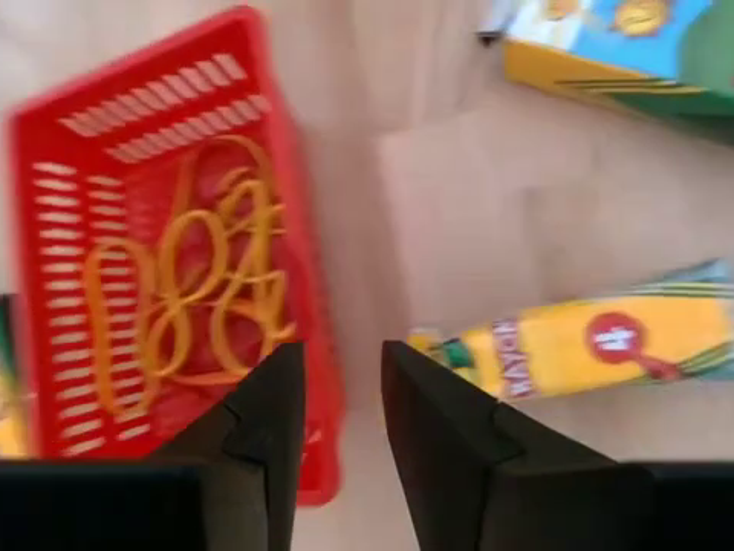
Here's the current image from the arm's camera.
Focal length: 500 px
Looking down the gripper's axis, the fingertips are behind the yellow-green crayon box at pixel 672,60 by 56 millimeters.
Aligning the TCP with the yellow Crayola crayon box at pixel 661,331 requires a shift to the right.
According to the wrist camera, the yellow-green crayon box at pixel 672,60 sits relative to the claw's center line at 66 millimeters up.
The lateral correction needed for the yellow-green crayon box at pixel 672,60 is to the right.
In the pointing direction, the distance still to close between the jaws and the yellow Crayola crayon box at pixel 661,331 is 28 millimeters.
